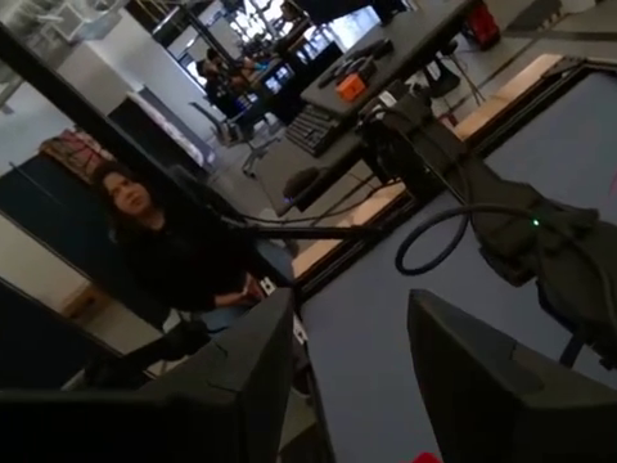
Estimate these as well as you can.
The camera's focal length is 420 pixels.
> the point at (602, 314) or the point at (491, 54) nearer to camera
The point at (602, 314).
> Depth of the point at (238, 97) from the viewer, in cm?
440 centimeters.
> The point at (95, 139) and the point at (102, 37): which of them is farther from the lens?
The point at (102, 37).
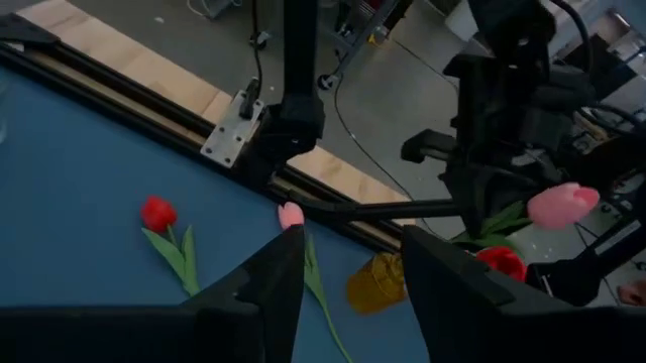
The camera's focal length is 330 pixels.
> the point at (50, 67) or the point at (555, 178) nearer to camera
The point at (555, 178).
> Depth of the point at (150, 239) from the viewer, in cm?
37 centimeters.
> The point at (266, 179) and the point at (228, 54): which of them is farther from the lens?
The point at (228, 54).
